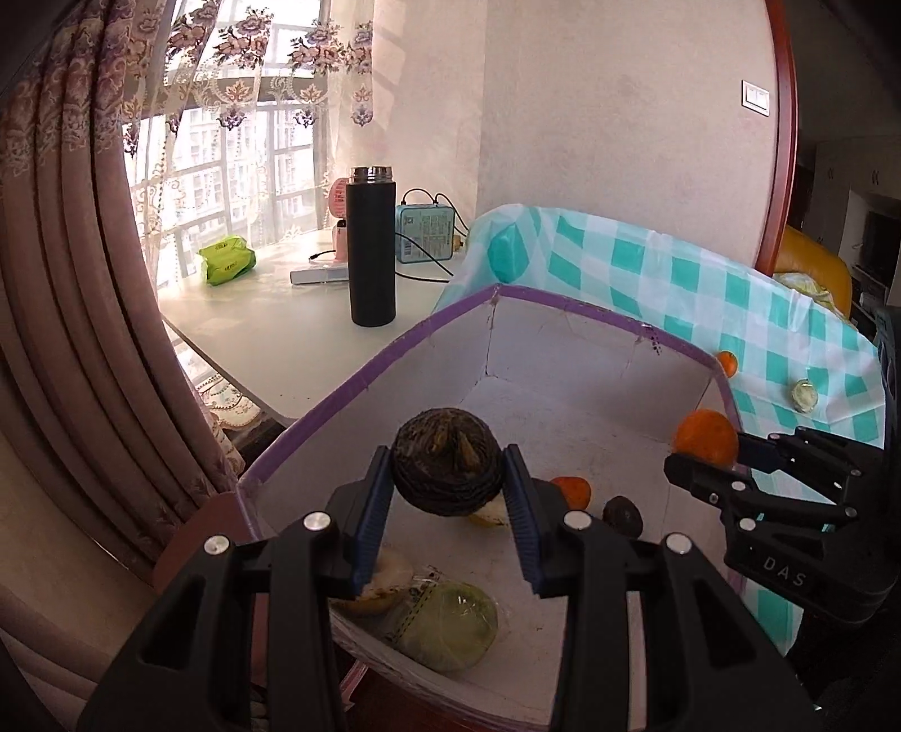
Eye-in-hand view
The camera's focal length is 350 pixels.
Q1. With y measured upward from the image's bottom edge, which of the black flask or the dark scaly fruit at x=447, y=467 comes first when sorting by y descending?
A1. the black flask

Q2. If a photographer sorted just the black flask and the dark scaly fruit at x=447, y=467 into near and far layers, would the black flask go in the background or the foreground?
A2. the background

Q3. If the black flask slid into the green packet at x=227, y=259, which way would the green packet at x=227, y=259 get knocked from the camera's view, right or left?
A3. left

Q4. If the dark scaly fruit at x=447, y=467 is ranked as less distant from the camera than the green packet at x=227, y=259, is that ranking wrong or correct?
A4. correct

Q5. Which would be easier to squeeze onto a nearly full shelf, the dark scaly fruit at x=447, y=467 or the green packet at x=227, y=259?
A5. the dark scaly fruit

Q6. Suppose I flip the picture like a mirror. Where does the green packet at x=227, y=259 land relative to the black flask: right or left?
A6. right

